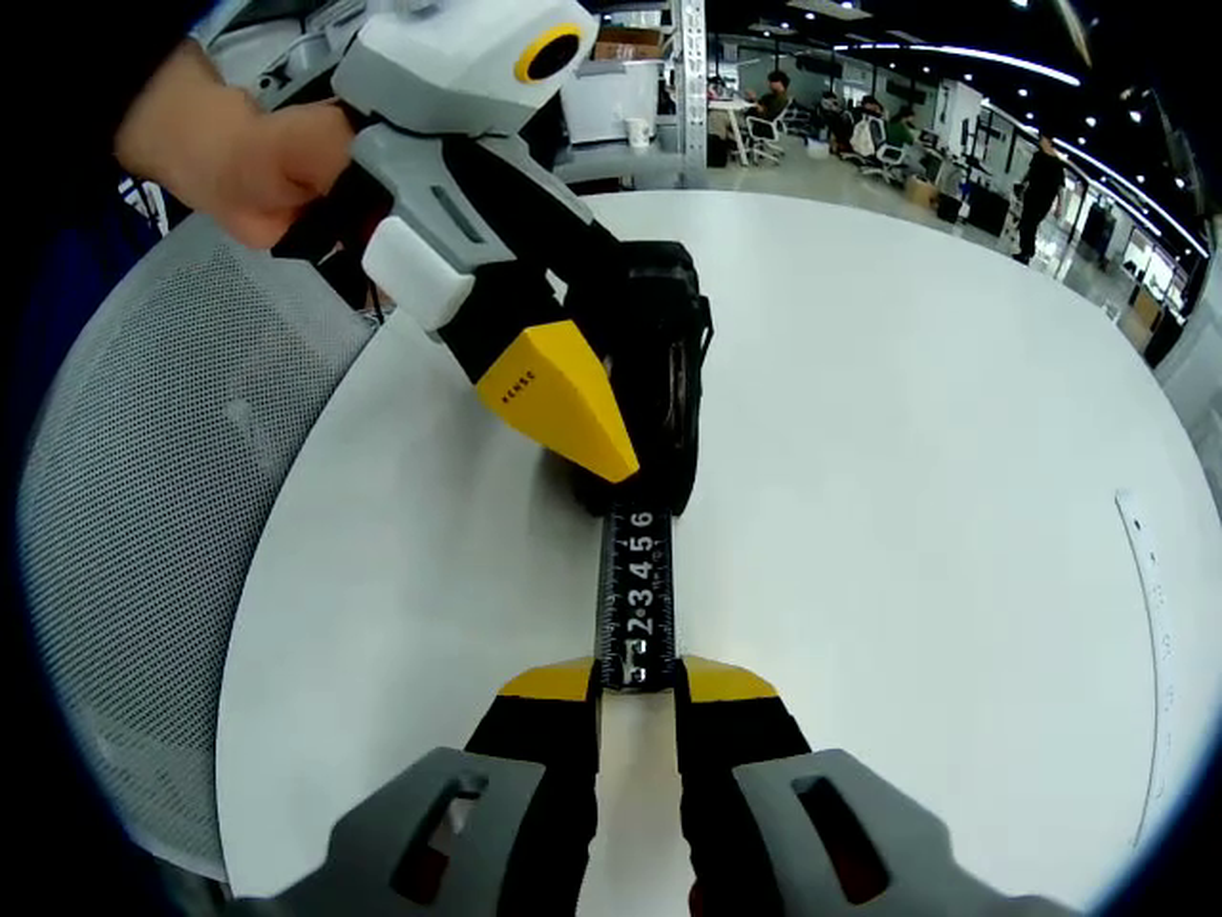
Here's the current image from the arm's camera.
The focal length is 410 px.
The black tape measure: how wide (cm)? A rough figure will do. 2
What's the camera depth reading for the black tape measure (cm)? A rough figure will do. 12
